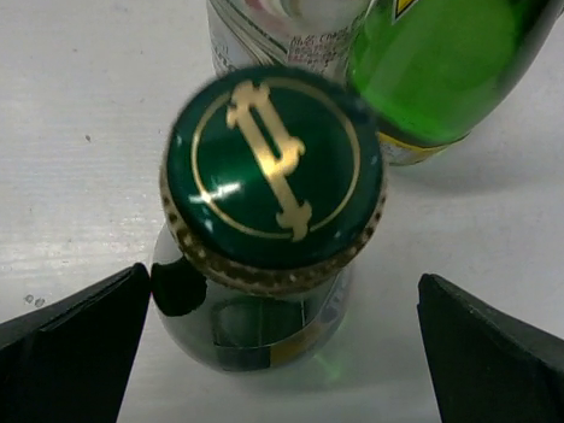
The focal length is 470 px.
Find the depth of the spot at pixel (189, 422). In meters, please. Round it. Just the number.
0.21
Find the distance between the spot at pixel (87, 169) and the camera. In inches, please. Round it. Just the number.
9
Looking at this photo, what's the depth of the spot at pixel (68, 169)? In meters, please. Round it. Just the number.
0.23
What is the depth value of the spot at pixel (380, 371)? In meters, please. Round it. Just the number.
0.22
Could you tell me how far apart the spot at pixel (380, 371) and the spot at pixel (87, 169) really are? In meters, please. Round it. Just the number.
0.17
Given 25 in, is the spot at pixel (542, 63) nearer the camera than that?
yep
